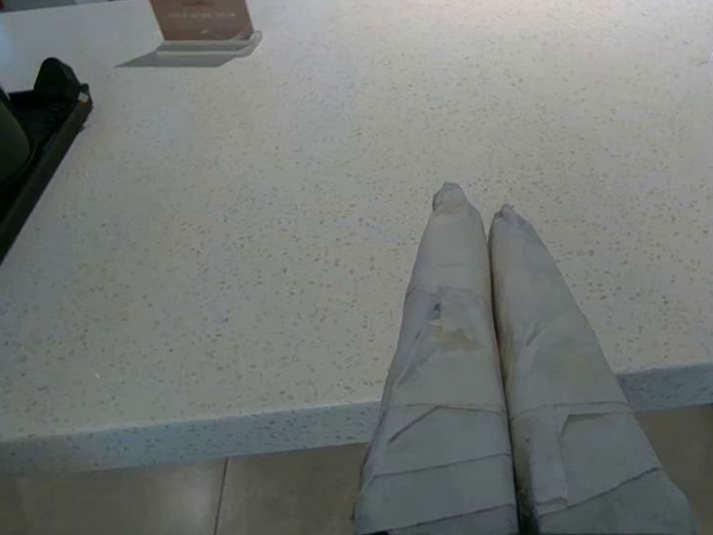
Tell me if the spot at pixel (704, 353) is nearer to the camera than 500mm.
yep
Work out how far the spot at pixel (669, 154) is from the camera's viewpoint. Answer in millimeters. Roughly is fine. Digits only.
418
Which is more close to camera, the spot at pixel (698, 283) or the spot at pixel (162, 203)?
spot at pixel (698, 283)
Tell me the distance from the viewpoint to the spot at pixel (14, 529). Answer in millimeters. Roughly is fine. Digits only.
1212
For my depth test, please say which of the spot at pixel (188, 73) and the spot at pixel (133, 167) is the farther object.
spot at pixel (188, 73)
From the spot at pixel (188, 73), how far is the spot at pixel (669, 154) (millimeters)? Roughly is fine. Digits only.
430
